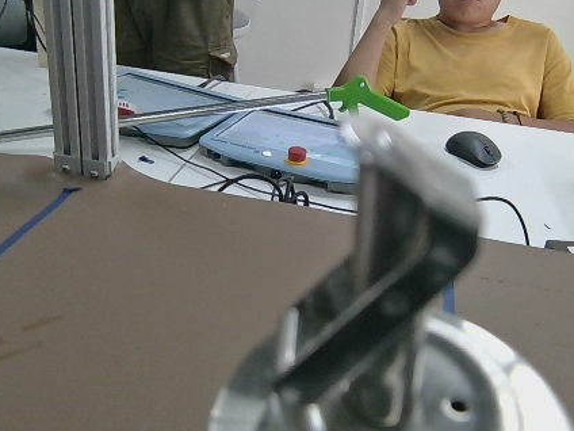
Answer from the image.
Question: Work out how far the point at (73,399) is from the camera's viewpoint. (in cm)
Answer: 42.7 cm.

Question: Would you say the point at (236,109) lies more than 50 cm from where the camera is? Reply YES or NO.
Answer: YES.

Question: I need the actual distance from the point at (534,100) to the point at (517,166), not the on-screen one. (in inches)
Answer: 17.5 in.

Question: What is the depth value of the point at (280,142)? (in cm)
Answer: 101.6 cm.

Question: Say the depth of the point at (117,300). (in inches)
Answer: 20.5 in.

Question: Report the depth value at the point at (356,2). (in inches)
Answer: 95.3 in.

